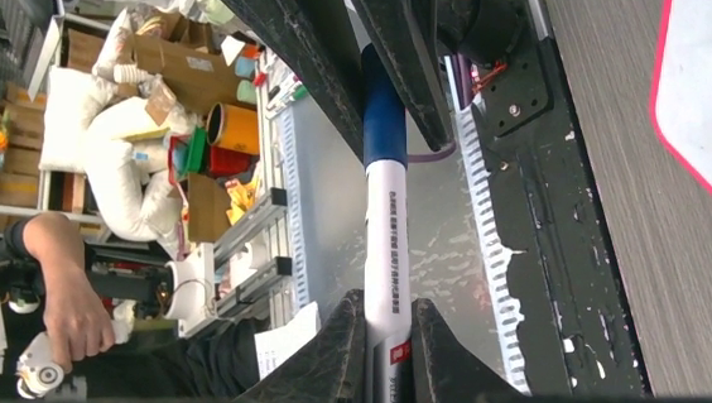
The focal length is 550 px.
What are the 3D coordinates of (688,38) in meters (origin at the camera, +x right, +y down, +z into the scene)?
(0.191, -0.094, 0.303)

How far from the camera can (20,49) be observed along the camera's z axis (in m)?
0.856

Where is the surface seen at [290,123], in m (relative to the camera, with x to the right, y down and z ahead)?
(-0.103, -0.126, 0.912)

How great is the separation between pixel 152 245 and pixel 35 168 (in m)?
0.773

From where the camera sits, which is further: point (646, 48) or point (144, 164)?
point (144, 164)

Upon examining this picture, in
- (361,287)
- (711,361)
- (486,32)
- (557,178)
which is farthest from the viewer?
(361,287)

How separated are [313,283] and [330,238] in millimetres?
75

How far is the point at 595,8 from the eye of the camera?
1.518ft

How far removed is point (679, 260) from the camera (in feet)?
1.213

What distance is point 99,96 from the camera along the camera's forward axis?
3296 millimetres

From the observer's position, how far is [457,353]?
0.322 feet

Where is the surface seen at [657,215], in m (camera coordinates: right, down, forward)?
(0.224, 0.010, 0.388)

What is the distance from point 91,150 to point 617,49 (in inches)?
125.02

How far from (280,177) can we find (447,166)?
401 mm

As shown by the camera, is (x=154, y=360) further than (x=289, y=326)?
Yes

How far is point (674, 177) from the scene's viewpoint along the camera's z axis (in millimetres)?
382

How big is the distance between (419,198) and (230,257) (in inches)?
20.43

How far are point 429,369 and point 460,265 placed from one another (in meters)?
0.470

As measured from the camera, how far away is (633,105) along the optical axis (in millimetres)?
419

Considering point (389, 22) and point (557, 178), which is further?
point (557, 178)

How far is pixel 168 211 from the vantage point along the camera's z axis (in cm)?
307.8

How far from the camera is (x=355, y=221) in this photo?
2.353ft

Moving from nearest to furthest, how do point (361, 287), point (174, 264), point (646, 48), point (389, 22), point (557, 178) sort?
point (389, 22) < point (646, 48) < point (557, 178) < point (361, 287) < point (174, 264)
